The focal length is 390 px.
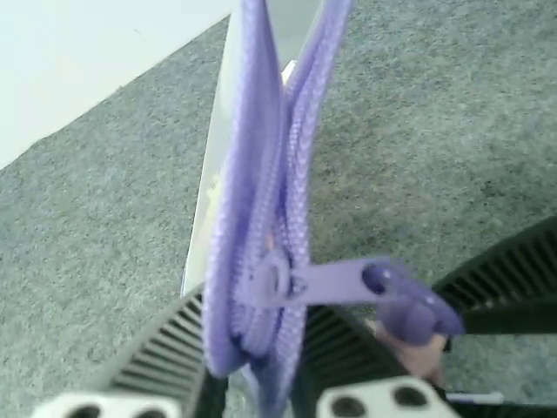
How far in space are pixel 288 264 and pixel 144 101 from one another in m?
0.375

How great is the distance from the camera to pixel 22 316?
0.311 meters

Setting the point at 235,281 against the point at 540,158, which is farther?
the point at 540,158

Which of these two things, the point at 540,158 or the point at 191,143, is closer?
the point at 540,158

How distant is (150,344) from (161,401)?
2.1cm

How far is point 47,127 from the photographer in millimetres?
429

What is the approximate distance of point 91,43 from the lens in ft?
1.301

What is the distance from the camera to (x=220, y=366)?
8.6 cm

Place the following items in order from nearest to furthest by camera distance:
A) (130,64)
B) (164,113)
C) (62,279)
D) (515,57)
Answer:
(515,57), (62,279), (164,113), (130,64)

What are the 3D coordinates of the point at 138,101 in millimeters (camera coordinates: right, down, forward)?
(-145, -114, 411)

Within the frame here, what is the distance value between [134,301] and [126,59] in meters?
0.273

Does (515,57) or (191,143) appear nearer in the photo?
(515,57)

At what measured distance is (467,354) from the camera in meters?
0.201

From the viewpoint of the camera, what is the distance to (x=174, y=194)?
1.066 ft

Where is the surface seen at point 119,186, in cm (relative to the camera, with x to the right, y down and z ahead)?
(-14.1, -2.1, 35.1)

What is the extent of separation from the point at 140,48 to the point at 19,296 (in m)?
0.271

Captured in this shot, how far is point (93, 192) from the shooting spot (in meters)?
0.359

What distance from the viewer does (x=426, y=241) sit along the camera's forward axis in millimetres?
237

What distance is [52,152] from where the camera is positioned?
413mm

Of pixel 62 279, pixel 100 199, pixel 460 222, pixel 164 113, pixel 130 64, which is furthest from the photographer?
pixel 130 64

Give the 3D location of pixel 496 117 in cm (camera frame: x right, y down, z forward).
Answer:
(14.6, -6.2, 26.3)

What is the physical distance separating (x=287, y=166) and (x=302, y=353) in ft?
0.139

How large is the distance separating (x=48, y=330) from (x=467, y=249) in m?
0.297
